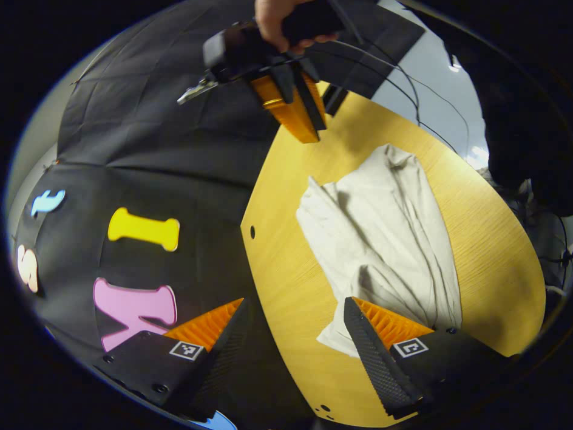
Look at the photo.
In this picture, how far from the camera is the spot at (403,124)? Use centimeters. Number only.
21.6

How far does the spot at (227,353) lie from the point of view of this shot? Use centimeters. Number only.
7.4

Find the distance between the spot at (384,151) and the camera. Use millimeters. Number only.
223

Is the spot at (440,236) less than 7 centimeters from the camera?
no

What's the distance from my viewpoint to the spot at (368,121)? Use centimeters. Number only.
27.7

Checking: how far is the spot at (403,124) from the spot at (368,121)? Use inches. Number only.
3.0

